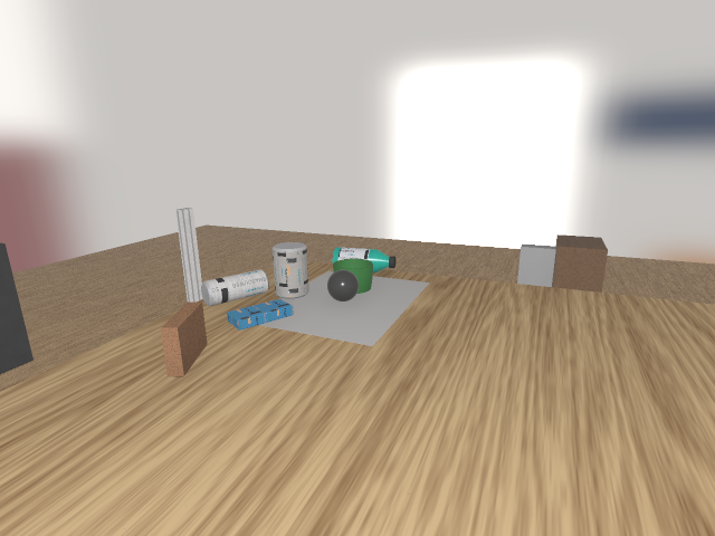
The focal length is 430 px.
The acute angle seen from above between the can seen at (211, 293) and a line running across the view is 39 degrees.
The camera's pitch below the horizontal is 16 degrees.
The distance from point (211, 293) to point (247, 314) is 12.1 centimetres.
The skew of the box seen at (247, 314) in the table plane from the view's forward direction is 52 degrees.
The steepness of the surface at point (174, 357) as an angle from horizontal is 90 degrees.
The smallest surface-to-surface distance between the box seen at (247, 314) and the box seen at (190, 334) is 6.7 centimetres.
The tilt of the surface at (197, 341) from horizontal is 90 degrees.
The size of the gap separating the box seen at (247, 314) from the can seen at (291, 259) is 4.9 centimetres.
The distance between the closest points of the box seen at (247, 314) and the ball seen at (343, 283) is 8.9 centimetres.
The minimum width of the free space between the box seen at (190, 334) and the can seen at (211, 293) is 16.2 centimetres.
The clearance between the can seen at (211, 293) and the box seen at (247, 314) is 8.1 centimetres.
